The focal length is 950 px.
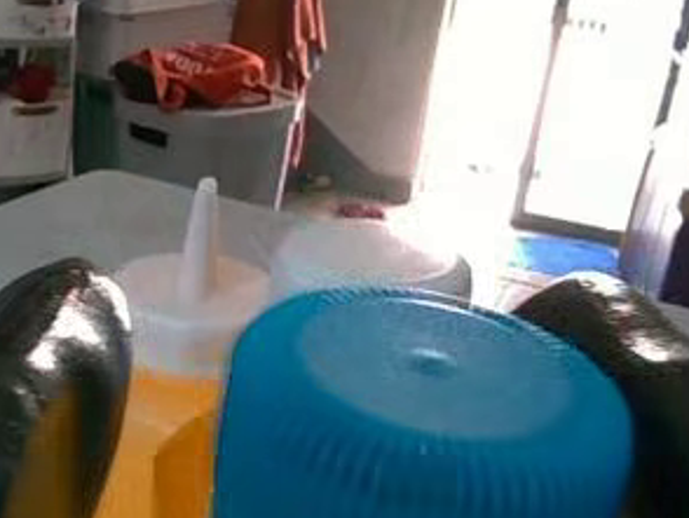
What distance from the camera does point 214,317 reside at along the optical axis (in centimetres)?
17.4

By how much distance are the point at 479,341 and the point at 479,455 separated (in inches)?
0.59

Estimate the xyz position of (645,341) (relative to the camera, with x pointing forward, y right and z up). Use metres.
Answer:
(0.084, 0.025, -0.007)

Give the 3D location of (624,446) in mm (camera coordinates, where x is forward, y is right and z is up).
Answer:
(73, 20, -14)

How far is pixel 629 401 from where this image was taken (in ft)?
0.26

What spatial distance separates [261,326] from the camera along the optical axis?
7.8cm

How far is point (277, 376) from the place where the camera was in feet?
0.23

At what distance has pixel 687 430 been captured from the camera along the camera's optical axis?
0.07m

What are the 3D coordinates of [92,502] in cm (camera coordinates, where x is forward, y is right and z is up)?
(7.9, -2.2, -2.1)

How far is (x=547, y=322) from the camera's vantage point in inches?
3.60

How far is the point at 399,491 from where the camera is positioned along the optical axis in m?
0.06

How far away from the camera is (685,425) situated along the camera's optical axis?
2.90 inches

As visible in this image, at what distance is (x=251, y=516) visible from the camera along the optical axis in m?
0.07
